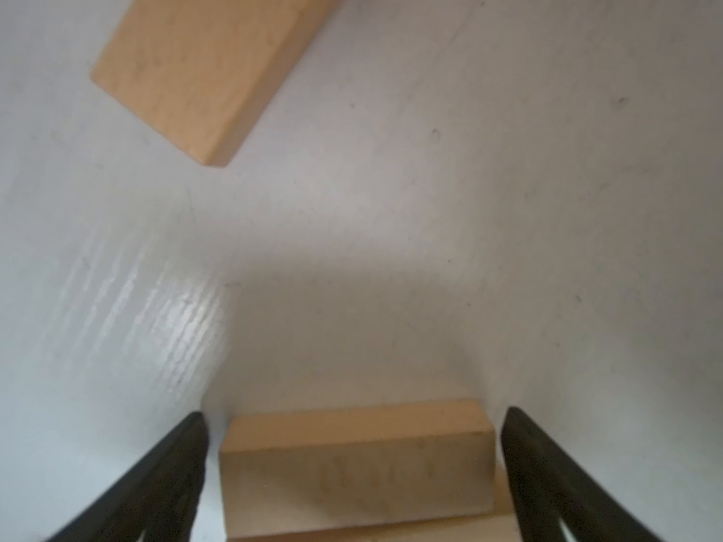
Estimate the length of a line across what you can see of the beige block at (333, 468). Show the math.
Actual span: about 7.2 cm
Edge pixels: (222, 479), (495, 453)
Span in the image = sqrt((495 - 222)^2 + (479 - 453)^2) = 274 px
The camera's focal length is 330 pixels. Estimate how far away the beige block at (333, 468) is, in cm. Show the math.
Distance from the camera = focal length * actual span / span in the image = 330 * 7.2 / 274 = 8.7 cm
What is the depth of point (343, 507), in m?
0.087
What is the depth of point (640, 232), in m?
0.102
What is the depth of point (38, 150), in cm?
8.1
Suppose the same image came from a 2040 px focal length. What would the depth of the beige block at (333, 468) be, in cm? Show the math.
Distance from the camera = focal length * actual span / span in the image = 2040 * 7.2 / 274 = 53.6 cm
